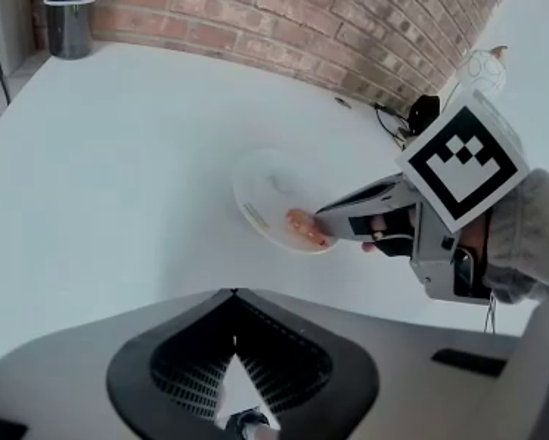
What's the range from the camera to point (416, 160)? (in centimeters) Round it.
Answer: 15 cm.
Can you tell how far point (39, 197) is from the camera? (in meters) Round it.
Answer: 0.13 m.
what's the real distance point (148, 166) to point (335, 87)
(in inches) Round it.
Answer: 25 in.
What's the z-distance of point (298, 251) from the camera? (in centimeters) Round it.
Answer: 22 cm.
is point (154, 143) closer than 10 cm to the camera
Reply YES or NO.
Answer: NO.
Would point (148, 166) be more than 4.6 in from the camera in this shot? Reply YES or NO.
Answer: YES.
